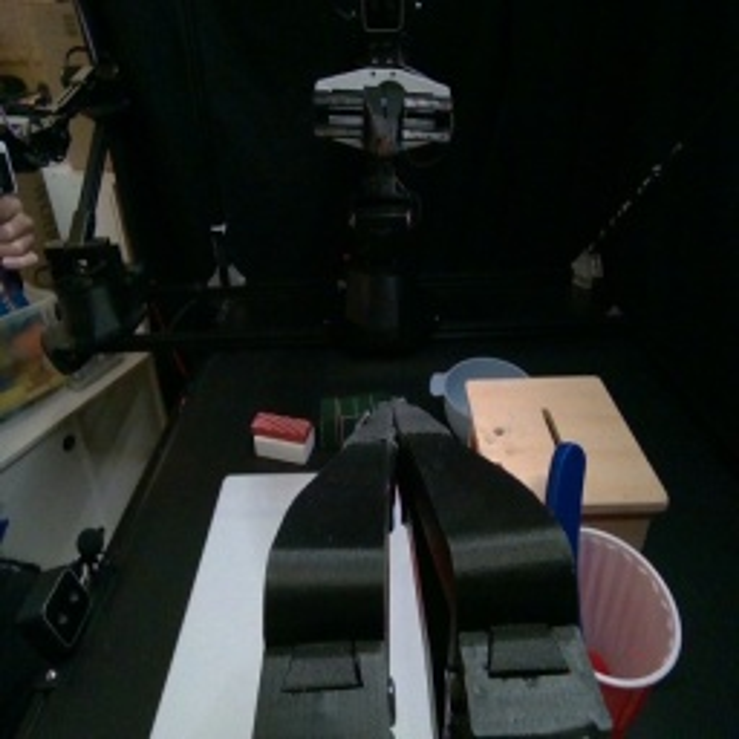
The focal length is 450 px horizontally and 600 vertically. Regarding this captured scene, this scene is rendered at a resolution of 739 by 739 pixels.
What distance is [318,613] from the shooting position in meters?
0.070

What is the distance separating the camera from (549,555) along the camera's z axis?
72mm

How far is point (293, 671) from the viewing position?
6.9cm

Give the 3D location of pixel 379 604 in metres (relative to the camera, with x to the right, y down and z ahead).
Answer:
(0.002, 0.027, 0.070)

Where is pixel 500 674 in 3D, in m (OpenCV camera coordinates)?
(0.020, 0.034, 0.068)

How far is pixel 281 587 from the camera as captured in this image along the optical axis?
7.1 centimetres

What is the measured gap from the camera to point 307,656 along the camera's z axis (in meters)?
0.070

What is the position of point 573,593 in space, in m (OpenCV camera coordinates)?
(0.032, 0.026, 0.071)

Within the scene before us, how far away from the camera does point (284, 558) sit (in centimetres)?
7.4

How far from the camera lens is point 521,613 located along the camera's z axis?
7.1 cm

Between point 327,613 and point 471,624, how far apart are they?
0.023 metres

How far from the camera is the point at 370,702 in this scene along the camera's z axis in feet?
0.216

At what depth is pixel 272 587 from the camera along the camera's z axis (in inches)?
2.81

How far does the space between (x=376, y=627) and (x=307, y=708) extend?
13 millimetres

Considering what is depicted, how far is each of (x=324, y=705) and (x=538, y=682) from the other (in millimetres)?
32
